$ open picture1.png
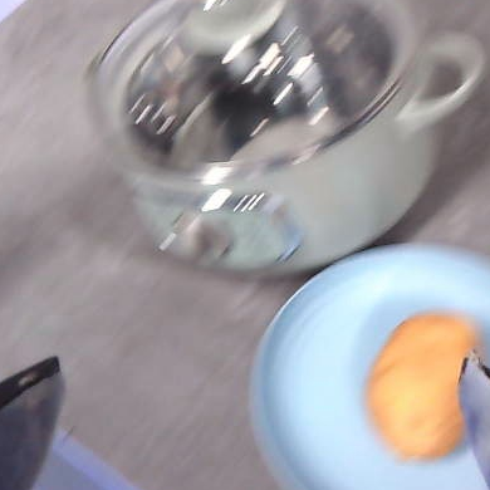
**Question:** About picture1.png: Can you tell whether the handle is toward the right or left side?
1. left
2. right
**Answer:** 2

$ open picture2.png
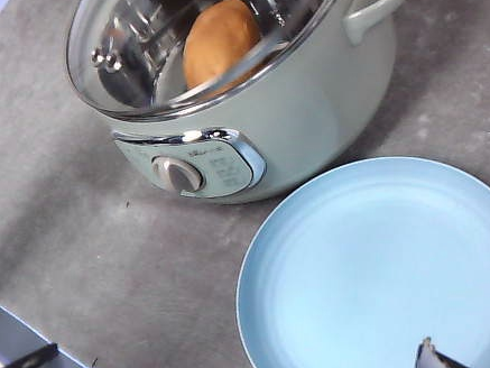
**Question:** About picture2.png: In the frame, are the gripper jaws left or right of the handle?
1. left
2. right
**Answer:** 1

